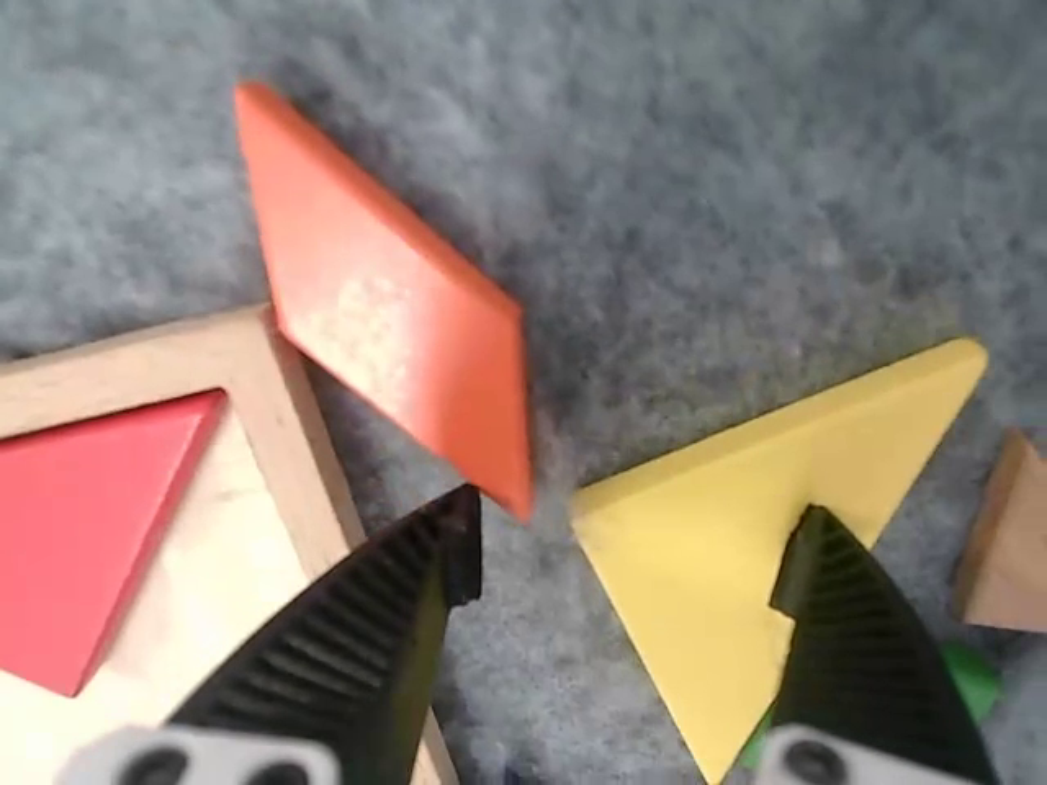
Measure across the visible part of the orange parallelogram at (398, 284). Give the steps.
True size ≈ 2.7 cm
Edge pixels: (325, 368), (439, 238)
Size in the image = sqrt((439 - 325)^2 + (368 - 238)^2) = 173 px
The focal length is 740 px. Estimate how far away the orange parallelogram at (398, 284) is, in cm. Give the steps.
Distance from the camera = focal length * true size / size in the image = 740 * 2.7 / 173 = 11.5 cm
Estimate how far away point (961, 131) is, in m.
0.105
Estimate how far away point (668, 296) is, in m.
0.115
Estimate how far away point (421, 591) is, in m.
0.099
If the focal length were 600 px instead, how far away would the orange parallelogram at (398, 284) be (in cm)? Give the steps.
Distance from the camera = focal length * true size / size in the image = 600 * 2.7 / 173 = 9.4 cm
